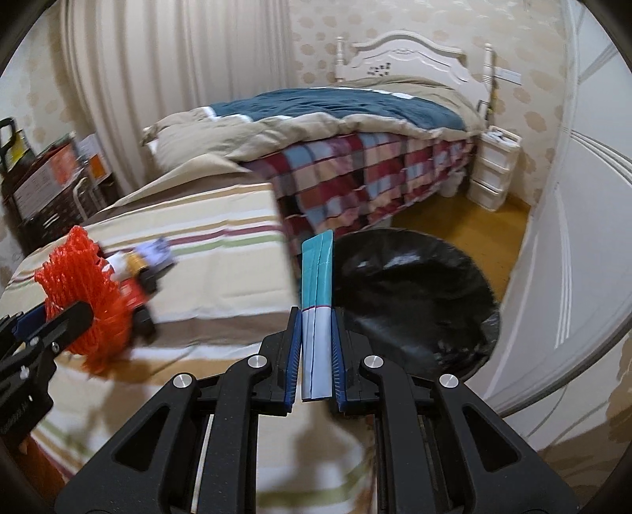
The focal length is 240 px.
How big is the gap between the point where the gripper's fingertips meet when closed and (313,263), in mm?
33

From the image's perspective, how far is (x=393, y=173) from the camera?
2.753 feet

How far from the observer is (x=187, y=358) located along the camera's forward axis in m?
0.158

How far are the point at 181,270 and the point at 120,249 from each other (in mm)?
150

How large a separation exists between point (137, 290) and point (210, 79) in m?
2.116

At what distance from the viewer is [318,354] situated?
0.330 ft

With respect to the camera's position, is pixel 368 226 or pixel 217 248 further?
pixel 368 226

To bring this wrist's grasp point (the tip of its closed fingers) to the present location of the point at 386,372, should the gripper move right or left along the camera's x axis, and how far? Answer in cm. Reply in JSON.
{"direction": "right", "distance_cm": 2.1}

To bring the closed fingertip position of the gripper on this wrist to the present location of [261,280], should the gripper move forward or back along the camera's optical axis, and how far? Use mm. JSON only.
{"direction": "forward", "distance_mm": 89}

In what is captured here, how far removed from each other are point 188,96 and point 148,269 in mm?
1989

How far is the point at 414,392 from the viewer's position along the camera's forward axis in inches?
2.50

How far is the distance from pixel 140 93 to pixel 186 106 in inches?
17.04

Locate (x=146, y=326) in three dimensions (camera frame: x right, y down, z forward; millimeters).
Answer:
(-147, 62, 167)

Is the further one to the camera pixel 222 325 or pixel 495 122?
pixel 495 122

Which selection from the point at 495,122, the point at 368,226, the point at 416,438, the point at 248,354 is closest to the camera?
the point at 416,438

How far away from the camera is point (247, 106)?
97.0 centimetres

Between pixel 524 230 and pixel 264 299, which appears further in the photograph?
pixel 524 230

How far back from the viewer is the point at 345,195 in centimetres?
71.0

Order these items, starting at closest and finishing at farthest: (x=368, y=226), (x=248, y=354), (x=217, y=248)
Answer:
(x=248, y=354)
(x=217, y=248)
(x=368, y=226)

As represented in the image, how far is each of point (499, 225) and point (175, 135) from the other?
6.054 ft

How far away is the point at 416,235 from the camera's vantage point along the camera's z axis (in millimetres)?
375

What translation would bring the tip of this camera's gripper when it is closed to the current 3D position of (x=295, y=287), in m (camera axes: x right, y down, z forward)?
(-0.021, -0.007, 0.095)

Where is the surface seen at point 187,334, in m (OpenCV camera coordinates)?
(-0.107, 0.066, 0.174)

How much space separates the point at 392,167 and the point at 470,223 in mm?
883

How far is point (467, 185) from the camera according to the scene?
5.089 ft

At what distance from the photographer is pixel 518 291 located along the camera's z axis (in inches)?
25.61

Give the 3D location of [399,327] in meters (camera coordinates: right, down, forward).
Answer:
(0.137, 0.120, 0.373)
